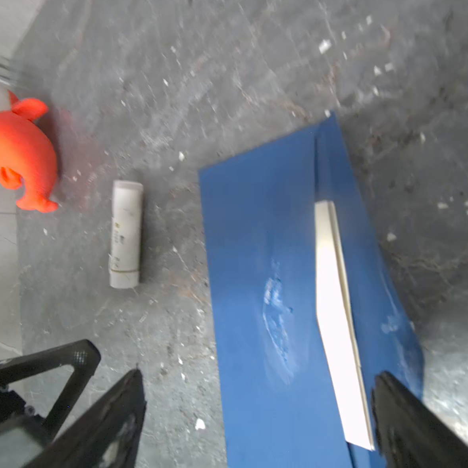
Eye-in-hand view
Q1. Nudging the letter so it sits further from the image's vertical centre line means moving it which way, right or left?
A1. right

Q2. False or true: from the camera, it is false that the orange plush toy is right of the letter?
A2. true

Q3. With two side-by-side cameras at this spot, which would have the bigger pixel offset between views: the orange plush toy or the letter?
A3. the letter

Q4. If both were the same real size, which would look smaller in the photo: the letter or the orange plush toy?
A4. the orange plush toy

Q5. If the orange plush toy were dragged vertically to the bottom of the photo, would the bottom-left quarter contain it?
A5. yes

